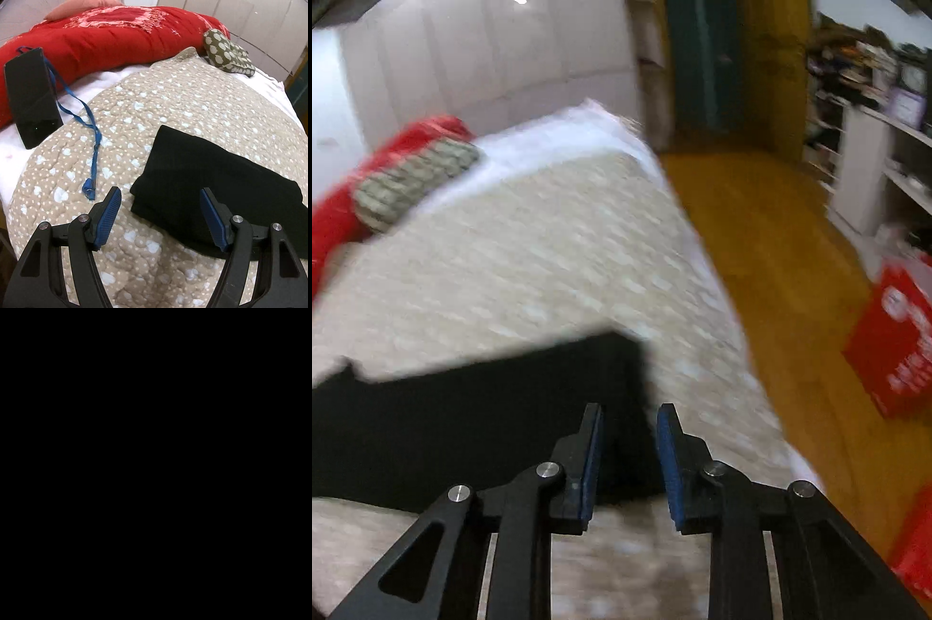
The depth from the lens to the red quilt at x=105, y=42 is 22.8 centimeters.
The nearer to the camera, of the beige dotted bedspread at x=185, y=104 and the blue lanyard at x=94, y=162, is the blue lanyard.
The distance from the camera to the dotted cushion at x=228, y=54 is 45.3 centimeters.
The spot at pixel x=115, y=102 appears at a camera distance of 23.8 centimeters.
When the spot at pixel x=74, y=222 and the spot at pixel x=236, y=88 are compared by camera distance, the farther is the spot at pixel x=236, y=88.
